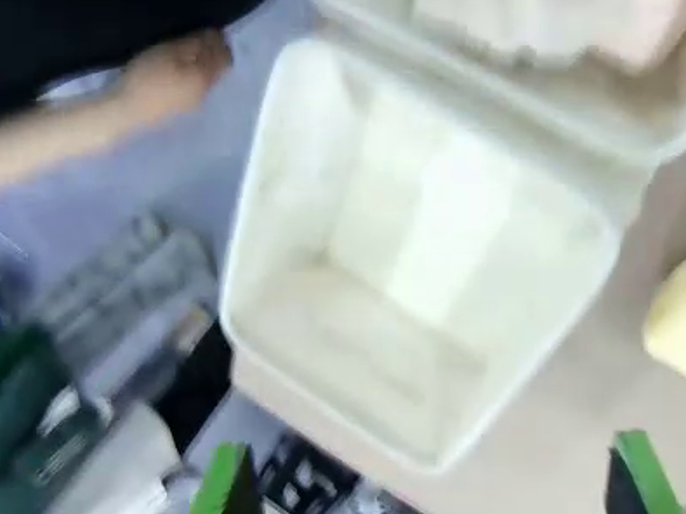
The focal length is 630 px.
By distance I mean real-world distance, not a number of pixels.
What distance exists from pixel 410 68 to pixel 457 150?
0.151 metres

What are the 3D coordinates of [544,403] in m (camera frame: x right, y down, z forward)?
(0.184, 0.136, 0.551)

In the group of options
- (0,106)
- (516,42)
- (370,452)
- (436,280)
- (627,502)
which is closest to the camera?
(627,502)

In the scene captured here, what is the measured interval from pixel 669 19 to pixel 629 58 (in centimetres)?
3.1

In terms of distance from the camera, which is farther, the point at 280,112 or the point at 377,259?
the point at 377,259

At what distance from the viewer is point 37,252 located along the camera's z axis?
3.044 metres

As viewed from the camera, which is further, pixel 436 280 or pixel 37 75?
pixel 436 280

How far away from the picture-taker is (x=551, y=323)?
34.3 cm

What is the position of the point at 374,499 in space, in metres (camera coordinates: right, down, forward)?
(0.076, 0.678, 1.679)

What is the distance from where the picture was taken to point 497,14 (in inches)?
9.58

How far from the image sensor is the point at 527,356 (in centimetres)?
36.2

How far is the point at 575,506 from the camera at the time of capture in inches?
23.72

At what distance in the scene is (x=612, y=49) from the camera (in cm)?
29.8

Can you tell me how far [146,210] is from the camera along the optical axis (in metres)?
2.315

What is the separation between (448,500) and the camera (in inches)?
28.16

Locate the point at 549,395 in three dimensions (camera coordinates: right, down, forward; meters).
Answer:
(0.186, 0.126, 0.540)

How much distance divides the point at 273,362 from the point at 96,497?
1197mm

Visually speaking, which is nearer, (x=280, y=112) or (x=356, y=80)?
(x=280, y=112)

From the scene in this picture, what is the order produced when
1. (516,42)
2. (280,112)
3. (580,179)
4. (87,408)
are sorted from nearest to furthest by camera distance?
(516,42) < (580,179) < (280,112) < (87,408)

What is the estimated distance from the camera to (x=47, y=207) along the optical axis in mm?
2742

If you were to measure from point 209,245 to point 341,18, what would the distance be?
77.41 inches

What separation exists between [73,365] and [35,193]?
1.218 m

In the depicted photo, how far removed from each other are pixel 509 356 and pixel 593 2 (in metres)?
0.307
